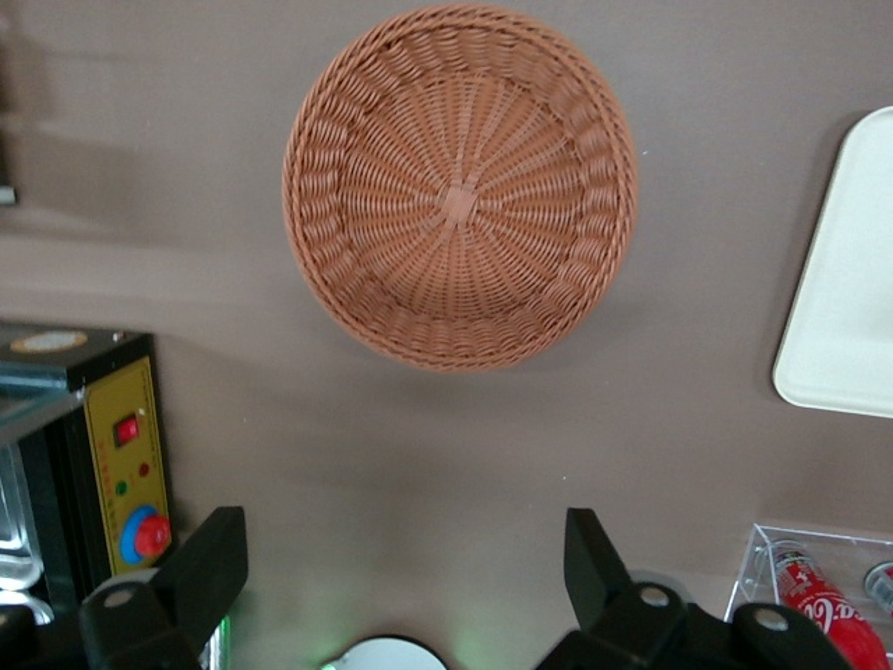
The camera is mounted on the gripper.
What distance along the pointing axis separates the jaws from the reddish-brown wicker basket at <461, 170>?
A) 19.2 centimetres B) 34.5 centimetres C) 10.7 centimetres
B)
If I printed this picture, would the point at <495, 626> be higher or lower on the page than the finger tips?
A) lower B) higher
A)
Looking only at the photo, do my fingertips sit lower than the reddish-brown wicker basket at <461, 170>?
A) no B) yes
B)
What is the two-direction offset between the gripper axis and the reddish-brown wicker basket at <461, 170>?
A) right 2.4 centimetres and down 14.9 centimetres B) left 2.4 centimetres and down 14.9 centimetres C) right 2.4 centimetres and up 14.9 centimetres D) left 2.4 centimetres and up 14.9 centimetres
C)
